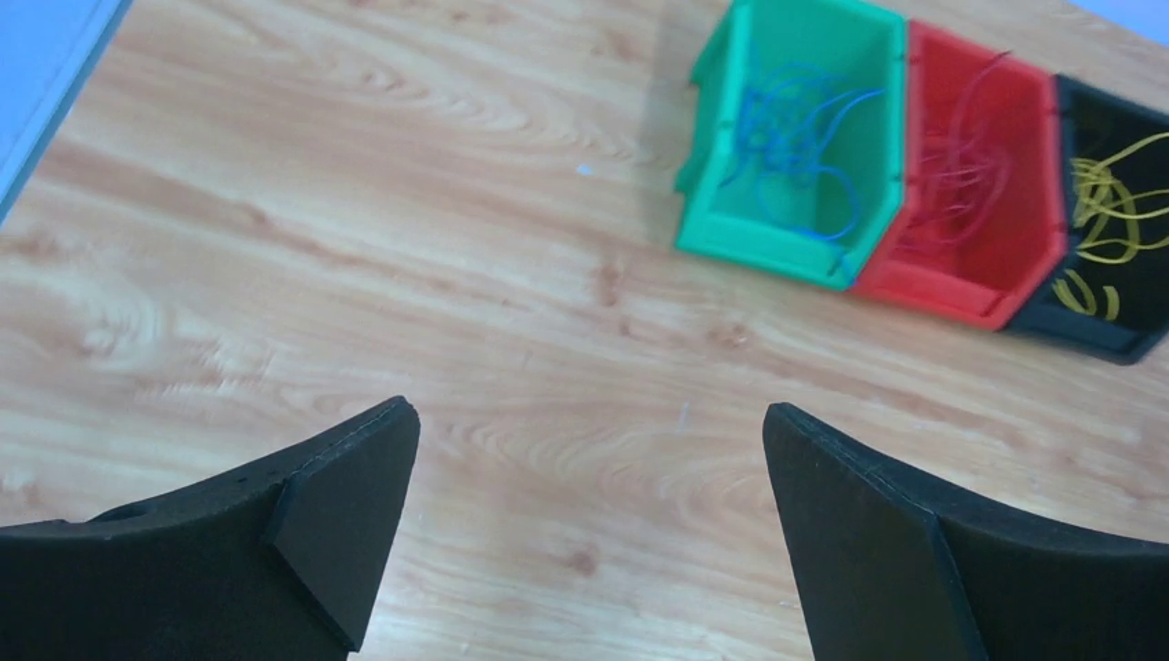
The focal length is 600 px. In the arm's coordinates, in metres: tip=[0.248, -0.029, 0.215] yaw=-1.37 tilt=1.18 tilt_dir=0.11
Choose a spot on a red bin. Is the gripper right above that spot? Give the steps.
Red bin: pixel (972, 248)
Where the gripper would land: (513, 467)
Gap right in the image ≈ 0.323 m
Gap up in the image ≈ 0.168 m
Image right, in the arm's axes = (cos(yaw), sin(yaw)) = (cos(-1.37), sin(-1.37)) = (0.199, -0.980)
Image up, in the arm's axes = (-sin(yaw), cos(yaw)) = (0.980, 0.199)
Move = gap right × image right + gap up × image up = 0.323 × (0.199, -0.980) + 0.168 × (0.980, 0.199) = (0.229, -0.283) m
New position = tip + move = (0.248, -0.029) + (0.229, -0.283) = (0.477, -0.312) m
Length of the move = √(0.229² + (-0.283)²) = 0.364 m
Lined up (within 0.02 m)? 0.364 ≥ 0.02, so no
